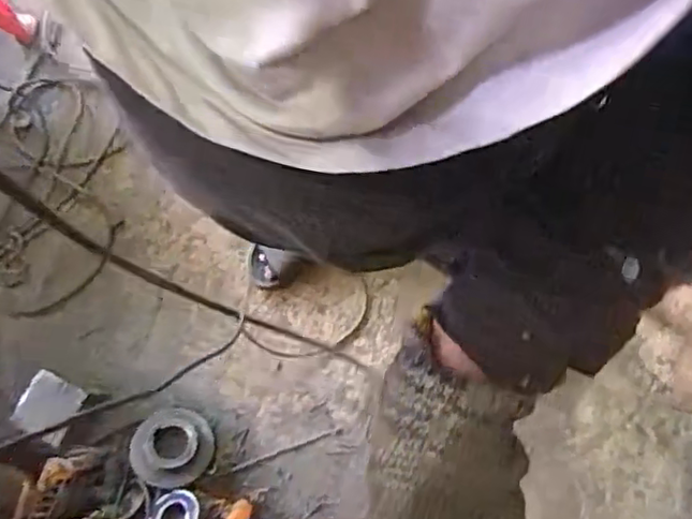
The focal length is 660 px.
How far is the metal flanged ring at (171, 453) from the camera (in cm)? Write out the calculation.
Edges: (128, 448), (215, 448)
Physical size ~ 15.1 cm
Size in the image = 215 - 128 = 87 px
Depth = focal length * physical size / size in the image = 660 * 15.1 / 87 = 114.6 cm
